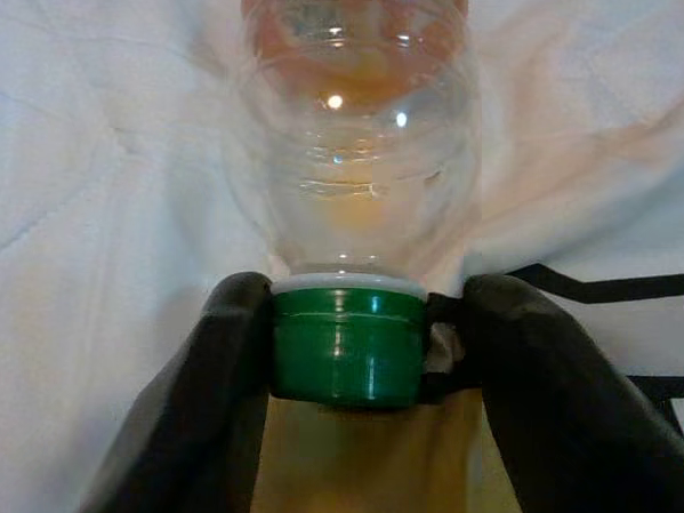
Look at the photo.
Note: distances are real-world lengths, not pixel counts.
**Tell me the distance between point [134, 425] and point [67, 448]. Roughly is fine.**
5 cm

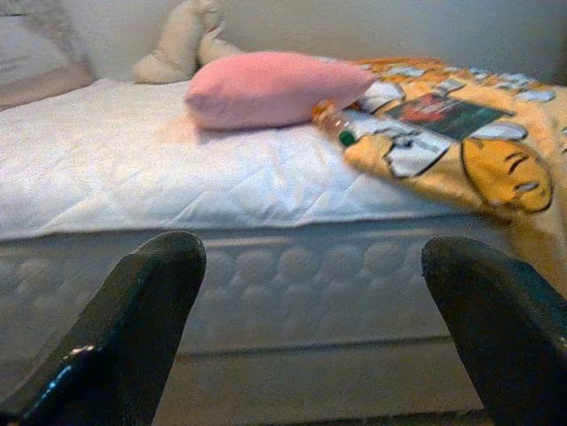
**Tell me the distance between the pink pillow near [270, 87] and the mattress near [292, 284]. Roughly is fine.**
37 cm

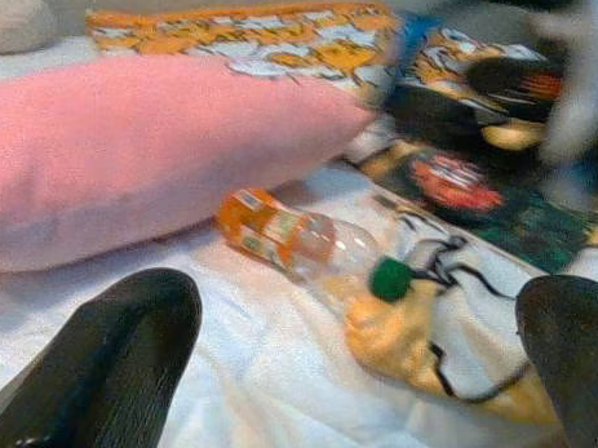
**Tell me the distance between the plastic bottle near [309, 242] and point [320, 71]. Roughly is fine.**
58 cm

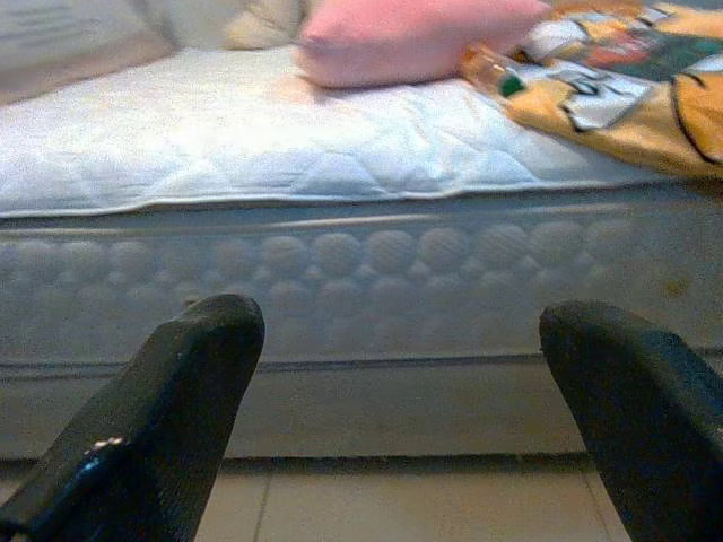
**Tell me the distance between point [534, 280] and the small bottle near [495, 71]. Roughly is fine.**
29 cm

